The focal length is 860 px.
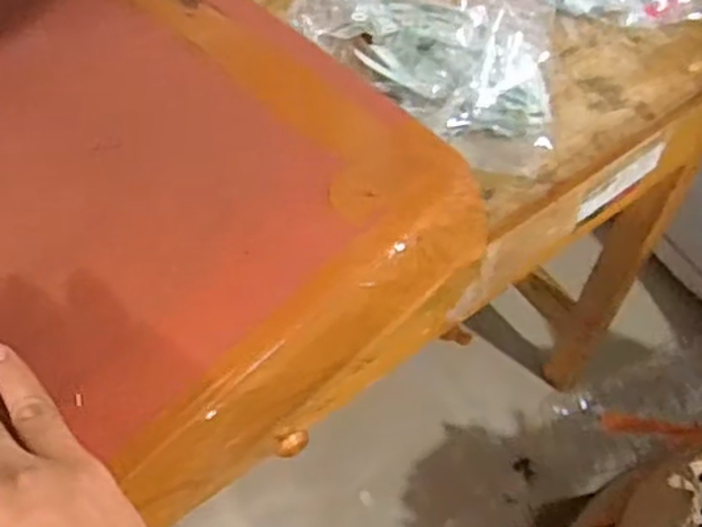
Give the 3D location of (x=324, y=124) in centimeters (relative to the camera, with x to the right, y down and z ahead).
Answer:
(-1.6, -7.4, 46.4)

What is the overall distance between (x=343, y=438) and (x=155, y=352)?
0.91 m

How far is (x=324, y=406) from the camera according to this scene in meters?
0.65

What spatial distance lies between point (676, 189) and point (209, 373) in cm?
61.1

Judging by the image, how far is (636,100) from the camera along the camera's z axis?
24.96 inches

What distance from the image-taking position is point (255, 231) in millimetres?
426

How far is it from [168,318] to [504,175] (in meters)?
0.29

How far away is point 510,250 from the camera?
2.176 feet

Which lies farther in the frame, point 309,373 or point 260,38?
point 260,38

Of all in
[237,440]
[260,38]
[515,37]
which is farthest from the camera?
[515,37]

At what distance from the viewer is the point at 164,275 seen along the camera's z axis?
41.7 centimetres

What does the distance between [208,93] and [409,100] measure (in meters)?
0.16

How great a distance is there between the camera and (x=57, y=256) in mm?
425

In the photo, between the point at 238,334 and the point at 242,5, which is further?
the point at 242,5

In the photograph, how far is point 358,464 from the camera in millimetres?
1259

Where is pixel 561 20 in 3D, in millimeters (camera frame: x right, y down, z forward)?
(160, -185, 680)

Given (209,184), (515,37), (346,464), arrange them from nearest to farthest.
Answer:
(209,184), (515,37), (346,464)

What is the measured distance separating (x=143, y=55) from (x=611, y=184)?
0.40 metres

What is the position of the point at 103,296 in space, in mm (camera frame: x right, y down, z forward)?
(-122, 16, 413)

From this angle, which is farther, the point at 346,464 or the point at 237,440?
the point at 346,464

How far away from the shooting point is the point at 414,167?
44.0cm

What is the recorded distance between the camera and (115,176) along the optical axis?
0.45 meters

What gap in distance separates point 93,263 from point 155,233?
0.03 metres
